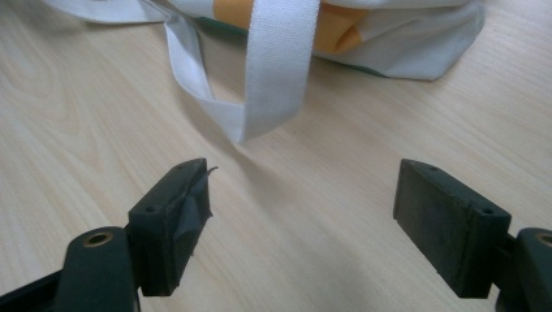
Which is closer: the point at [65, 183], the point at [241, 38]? The point at [65, 183] is nearer.
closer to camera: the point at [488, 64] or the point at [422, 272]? Looks like the point at [422, 272].
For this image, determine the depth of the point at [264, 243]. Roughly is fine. Around 135 mm.
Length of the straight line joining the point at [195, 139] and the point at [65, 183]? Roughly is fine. ~74 mm
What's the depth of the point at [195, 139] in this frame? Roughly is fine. Maybe 170 mm.
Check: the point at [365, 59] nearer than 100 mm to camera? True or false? False.
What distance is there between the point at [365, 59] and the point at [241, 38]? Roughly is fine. My estimate is 97 mm.
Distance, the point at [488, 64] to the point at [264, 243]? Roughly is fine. 201 mm
